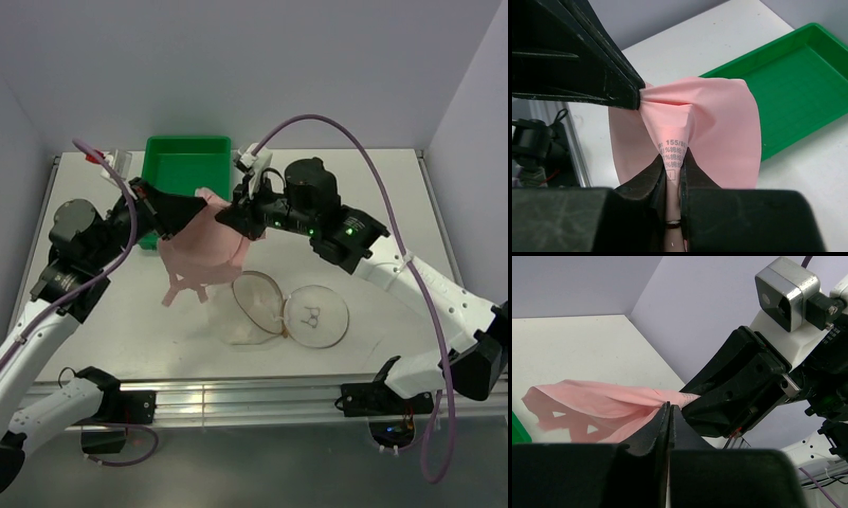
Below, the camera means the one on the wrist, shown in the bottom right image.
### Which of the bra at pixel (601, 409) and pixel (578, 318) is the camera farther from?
Pixel (578, 318).

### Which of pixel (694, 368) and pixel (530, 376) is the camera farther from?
Pixel (694, 368).

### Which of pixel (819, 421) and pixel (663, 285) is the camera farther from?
Pixel (663, 285).

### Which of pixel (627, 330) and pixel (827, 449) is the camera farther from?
Pixel (627, 330).

